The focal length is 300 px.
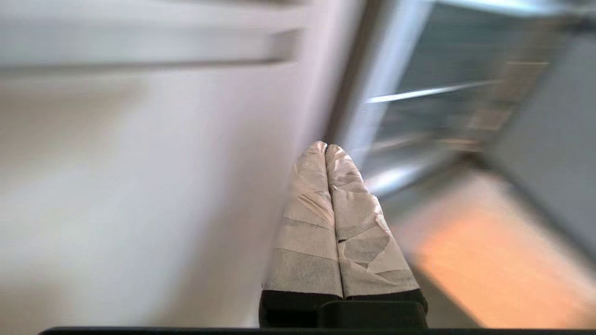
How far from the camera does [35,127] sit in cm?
23.8

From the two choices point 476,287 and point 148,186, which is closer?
point 148,186

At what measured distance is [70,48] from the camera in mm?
215

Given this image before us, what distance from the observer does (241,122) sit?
0.314m

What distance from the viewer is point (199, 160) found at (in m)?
0.322

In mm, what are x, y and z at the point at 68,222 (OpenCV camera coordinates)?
(-228, 51, 303)

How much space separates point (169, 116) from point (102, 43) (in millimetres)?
76

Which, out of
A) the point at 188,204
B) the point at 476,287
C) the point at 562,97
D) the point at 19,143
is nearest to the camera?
the point at 19,143

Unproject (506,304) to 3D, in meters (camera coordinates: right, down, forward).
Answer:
(0.962, 0.607, 1.375)

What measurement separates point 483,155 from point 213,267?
0.693 m

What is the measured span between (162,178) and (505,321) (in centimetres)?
158.0

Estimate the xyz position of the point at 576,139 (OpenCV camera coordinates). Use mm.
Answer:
(574, -66, 617)

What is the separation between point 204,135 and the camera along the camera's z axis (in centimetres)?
30.6

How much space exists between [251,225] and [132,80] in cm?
24.4

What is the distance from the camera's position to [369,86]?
1.143ft

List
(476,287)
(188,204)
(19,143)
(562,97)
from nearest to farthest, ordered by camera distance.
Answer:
(19,143), (188,204), (562,97), (476,287)

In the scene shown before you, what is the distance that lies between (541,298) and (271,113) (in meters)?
1.757

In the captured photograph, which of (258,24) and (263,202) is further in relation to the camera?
(263,202)

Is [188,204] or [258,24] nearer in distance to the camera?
[258,24]

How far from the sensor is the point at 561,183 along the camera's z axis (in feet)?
2.160

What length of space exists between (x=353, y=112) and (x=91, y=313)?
430mm

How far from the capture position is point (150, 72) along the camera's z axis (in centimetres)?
24.7

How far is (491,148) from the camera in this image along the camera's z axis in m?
0.739
